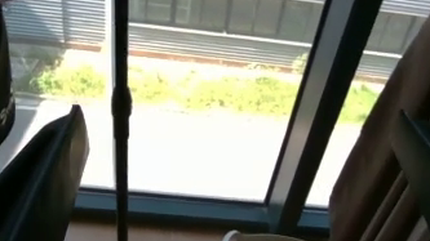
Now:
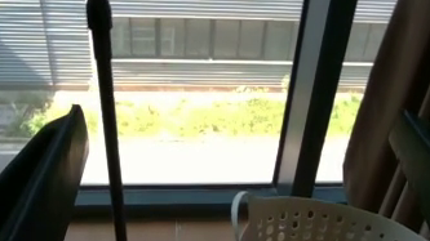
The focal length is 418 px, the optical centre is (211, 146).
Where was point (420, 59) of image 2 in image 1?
out of view
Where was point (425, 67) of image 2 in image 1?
out of view
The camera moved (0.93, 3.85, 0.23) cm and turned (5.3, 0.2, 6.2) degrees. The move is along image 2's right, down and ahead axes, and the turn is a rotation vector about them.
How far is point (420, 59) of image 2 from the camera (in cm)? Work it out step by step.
In image 1: out of view, so can't triangulate
Depth ≈ 92.2 cm
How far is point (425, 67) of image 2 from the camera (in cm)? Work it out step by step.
In image 1: out of view, so can't triangulate
Depth ≈ 93.3 cm
